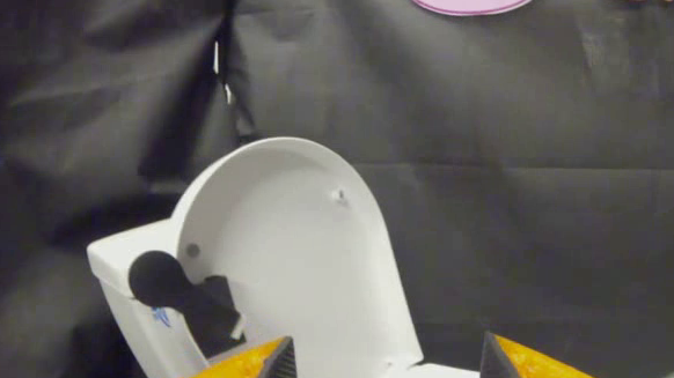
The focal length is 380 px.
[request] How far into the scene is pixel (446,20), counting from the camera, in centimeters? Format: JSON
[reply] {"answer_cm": 55.9}
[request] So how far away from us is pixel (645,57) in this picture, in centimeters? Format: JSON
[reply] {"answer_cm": 43.5}
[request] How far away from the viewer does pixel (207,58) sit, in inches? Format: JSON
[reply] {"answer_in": 24.3}
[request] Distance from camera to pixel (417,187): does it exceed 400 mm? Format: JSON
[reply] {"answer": true}
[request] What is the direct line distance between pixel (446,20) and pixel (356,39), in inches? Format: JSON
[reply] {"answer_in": 6.3}
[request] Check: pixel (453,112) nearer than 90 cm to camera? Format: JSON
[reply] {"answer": true}
